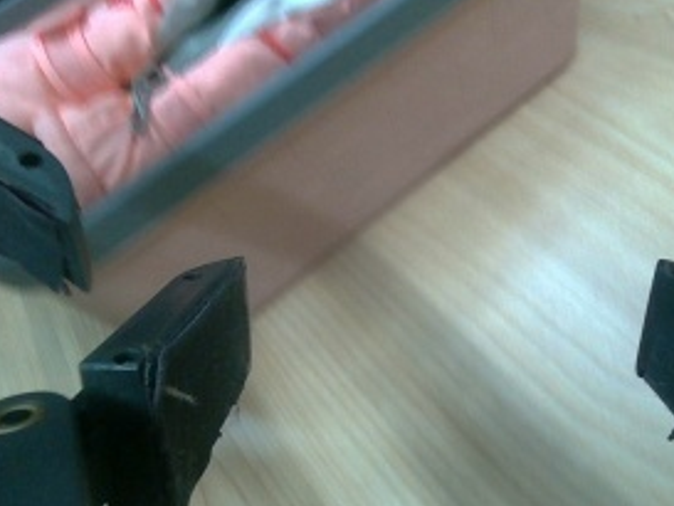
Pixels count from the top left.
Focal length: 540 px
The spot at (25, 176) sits 8.4 cm from the camera.
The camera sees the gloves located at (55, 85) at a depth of 23.8 cm.
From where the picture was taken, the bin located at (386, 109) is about 19.7 cm away.
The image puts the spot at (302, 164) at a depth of 19.0 cm.
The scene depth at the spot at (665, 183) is 19.7 cm.
